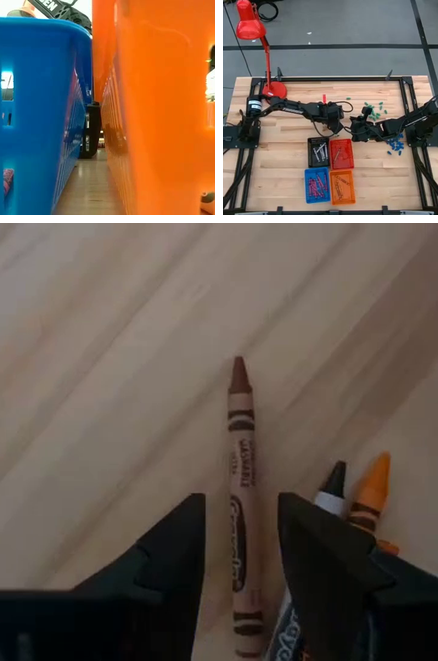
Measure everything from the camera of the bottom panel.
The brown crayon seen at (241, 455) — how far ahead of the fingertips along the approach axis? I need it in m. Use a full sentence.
Ignoring sideways offset, the brown crayon seen at (241, 455) is ahead of the fingertips along the gripper's axis by 0.019 metres.

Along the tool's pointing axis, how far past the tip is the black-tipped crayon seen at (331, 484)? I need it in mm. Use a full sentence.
The remaining forward travel before the fingers are even with the black-tipped crayon seen at (331, 484) is 14 millimetres.

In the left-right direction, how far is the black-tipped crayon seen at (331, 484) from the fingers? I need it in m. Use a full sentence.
Relative to the jaws, the side-to-side position of the black-tipped crayon seen at (331, 484) is 0.026 metres right.

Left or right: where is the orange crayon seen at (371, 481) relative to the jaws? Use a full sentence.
To line up with the orange crayon seen at (371, 481), the gripper must shift right.

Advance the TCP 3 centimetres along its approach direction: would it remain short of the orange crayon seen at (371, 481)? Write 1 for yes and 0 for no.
0

